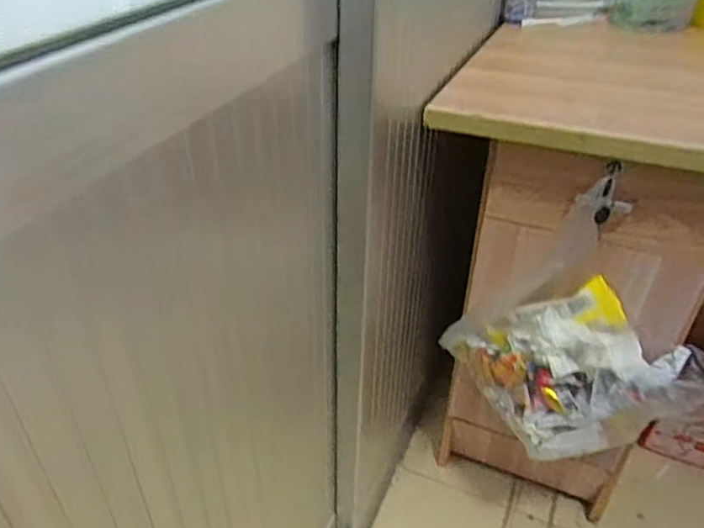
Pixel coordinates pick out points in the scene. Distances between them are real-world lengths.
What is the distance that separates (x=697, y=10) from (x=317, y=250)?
2.528 feet

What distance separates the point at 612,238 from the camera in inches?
30.35

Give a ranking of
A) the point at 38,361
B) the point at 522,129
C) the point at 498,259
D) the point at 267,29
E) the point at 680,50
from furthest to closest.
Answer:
the point at 680,50, the point at 498,259, the point at 522,129, the point at 267,29, the point at 38,361

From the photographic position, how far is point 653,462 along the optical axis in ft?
4.01

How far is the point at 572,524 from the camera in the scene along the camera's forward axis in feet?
3.53

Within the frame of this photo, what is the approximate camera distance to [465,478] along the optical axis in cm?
114.6

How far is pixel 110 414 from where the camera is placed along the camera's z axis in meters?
0.36

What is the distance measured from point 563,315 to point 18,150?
0.70 metres

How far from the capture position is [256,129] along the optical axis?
1.514 ft

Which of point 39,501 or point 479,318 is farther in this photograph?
point 479,318

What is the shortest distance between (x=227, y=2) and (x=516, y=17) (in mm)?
768

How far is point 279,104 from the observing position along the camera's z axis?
48.4 cm

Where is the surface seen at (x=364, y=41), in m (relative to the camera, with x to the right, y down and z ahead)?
(0.010, -0.196, 0.539)

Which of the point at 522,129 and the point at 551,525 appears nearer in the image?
the point at 522,129

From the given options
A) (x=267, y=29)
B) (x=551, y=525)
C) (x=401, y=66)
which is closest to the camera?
(x=267, y=29)

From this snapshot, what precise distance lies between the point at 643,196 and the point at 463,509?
2.130ft

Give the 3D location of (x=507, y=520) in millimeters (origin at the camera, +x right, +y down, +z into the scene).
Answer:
(280, 463, 1074)

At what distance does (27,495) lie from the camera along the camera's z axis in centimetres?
31.3

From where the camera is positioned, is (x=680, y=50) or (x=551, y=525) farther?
(x=551, y=525)

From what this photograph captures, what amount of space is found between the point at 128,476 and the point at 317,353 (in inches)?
11.08

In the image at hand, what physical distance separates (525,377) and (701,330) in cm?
65.1

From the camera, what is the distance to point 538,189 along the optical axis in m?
0.78

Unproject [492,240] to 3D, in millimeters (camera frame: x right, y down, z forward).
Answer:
(193, -32, 845)
